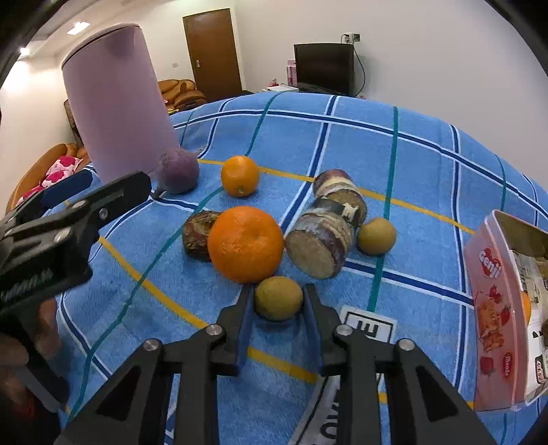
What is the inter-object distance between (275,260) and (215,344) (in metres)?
0.061

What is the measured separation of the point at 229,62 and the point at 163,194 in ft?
14.422

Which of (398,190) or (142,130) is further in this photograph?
(142,130)

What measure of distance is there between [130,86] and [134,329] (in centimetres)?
25.3

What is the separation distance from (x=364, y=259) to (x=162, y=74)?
4.429m

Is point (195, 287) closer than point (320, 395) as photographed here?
No

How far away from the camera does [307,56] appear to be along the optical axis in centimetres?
136.2

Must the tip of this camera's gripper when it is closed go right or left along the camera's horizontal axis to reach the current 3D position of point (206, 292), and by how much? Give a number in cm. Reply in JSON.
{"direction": "left", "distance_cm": 4.7}

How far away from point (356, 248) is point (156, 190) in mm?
207

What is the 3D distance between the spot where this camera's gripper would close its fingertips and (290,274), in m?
0.017

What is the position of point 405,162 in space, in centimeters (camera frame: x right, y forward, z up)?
(13.2, 17.6, 7.5)

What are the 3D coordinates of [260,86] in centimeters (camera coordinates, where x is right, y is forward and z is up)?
(-25.6, 282.0, 246.4)

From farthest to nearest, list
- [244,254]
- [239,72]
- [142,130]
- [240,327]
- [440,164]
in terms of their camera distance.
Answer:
1. [239,72]
2. [142,130]
3. [440,164]
4. [244,254]
5. [240,327]

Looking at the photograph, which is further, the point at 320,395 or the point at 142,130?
the point at 142,130

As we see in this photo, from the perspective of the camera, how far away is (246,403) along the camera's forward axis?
0.085 m

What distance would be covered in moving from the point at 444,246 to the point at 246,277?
0.161m

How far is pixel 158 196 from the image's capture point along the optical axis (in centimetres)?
20.4

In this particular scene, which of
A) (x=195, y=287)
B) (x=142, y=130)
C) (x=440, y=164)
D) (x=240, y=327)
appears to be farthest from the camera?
(x=142, y=130)

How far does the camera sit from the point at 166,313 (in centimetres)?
12.0

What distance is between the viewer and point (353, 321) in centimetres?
11.2

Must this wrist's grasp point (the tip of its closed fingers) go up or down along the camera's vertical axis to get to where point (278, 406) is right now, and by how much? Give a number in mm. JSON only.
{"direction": "down", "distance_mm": 53}

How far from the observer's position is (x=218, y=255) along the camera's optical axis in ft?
0.375

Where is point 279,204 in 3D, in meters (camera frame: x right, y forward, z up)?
(0.003, 0.181, 0.028)

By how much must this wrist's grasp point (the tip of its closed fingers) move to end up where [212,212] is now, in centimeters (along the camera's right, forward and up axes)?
(-4.9, 2.4, 5.4)

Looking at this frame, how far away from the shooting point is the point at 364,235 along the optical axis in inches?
5.26

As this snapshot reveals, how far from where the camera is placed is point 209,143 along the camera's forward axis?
26.4 centimetres

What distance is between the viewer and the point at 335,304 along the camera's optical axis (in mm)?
121
